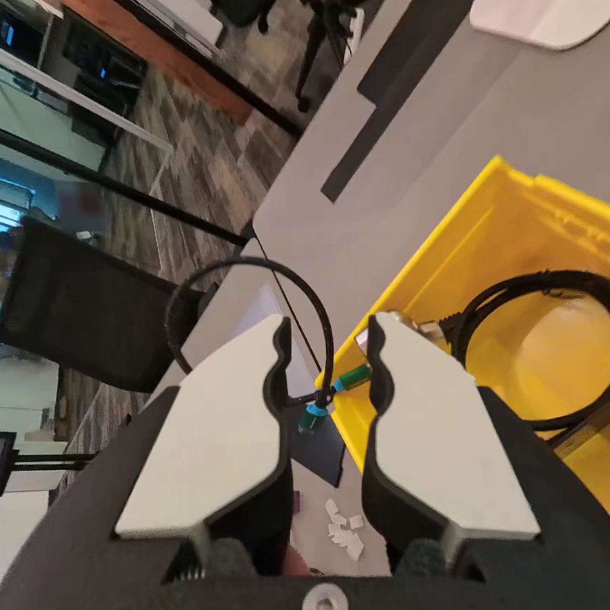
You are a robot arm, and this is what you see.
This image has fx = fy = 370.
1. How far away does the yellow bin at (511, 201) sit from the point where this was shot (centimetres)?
26.2 centimetres
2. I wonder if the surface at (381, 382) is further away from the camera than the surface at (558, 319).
No
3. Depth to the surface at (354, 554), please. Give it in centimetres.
35.8 centimetres
